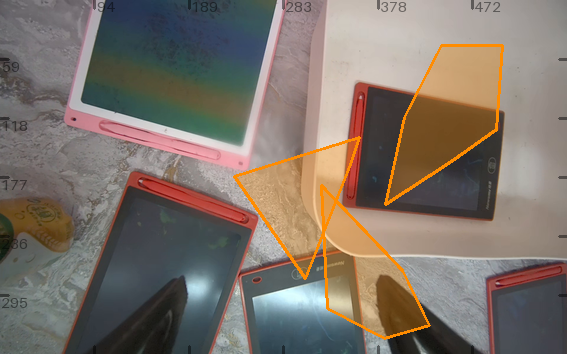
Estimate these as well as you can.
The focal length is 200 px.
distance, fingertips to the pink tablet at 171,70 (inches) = 9.0
